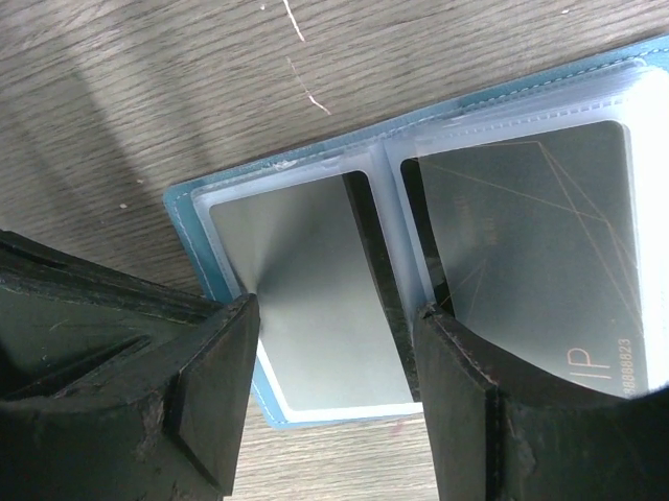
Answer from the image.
<question>Under 40 mm from my fingertips to the small white scrap at 292,23?
a: Yes b: No</question>
<answer>b</answer>
